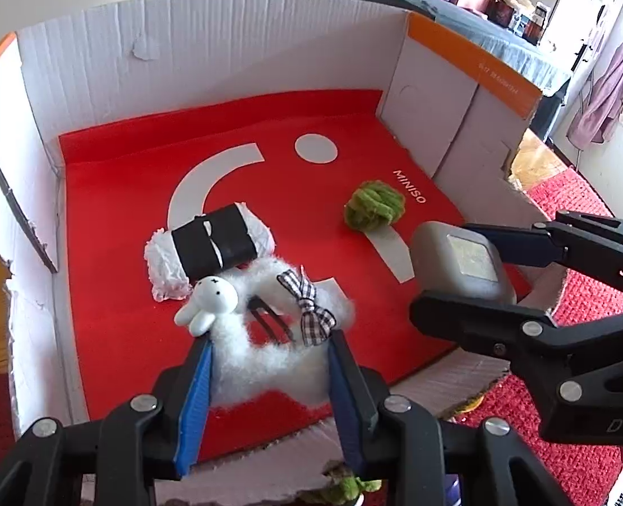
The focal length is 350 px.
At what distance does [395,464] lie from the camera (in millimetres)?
66

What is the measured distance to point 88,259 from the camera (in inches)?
6.13

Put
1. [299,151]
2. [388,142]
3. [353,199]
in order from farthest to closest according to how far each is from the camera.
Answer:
[388,142]
[299,151]
[353,199]

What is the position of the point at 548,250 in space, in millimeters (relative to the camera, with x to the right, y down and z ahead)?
(119, -1, 143)

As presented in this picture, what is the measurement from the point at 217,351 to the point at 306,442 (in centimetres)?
5.2

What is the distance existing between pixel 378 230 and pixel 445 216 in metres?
0.060

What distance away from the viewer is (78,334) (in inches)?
5.17

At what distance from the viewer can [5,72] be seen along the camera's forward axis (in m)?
0.095

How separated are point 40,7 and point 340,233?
1.215 meters

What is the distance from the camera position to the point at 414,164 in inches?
10.39

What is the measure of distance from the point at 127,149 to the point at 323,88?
0.511ft

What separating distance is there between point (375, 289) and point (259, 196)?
0.090 metres

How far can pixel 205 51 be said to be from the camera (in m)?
0.186

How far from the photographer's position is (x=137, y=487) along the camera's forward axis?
0.156 ft

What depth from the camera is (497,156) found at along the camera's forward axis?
203 mm

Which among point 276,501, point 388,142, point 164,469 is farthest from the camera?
point 388,142

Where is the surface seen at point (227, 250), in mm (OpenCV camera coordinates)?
(-39, -1, 158)

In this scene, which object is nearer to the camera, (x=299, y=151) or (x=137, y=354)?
(x=137, y=354)

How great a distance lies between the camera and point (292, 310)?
122 millimetres

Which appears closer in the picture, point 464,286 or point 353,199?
point 464,286

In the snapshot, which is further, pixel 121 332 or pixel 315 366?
pixel 121 332

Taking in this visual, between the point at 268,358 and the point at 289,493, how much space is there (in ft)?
0.148

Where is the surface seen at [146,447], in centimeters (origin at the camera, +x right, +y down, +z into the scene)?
(-3.6, 4.5, 6.3)
